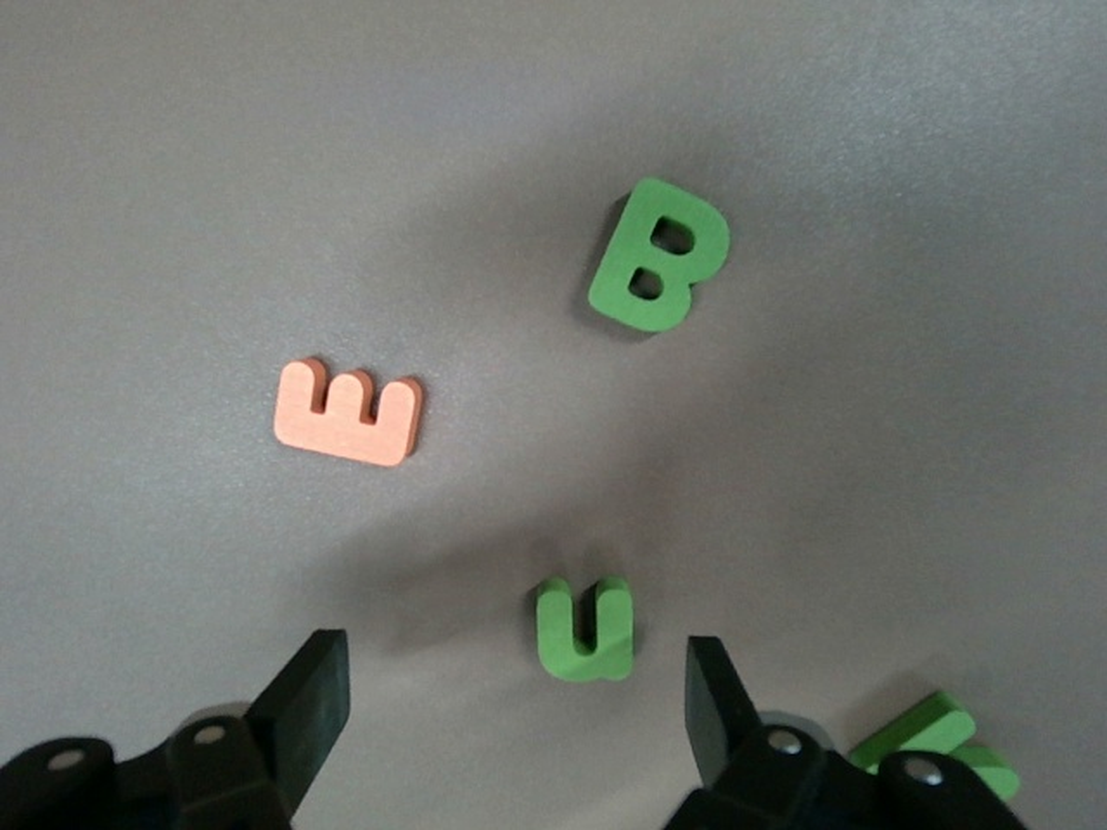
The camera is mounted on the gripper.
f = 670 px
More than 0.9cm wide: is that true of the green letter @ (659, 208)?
Yes
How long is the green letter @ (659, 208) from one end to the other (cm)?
Approximately 3.1cm
